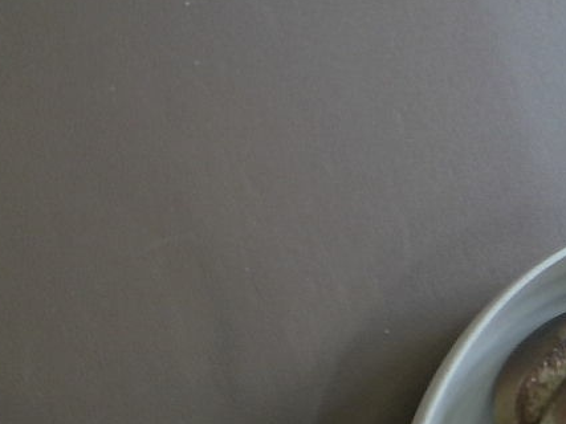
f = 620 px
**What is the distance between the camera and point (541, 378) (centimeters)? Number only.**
17.8

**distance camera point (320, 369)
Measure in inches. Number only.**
7.4

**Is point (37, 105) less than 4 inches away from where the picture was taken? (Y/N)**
N.

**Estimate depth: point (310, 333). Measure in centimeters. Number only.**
18.8

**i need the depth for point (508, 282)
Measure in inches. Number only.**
8.1

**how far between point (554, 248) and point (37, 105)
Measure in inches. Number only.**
6.8

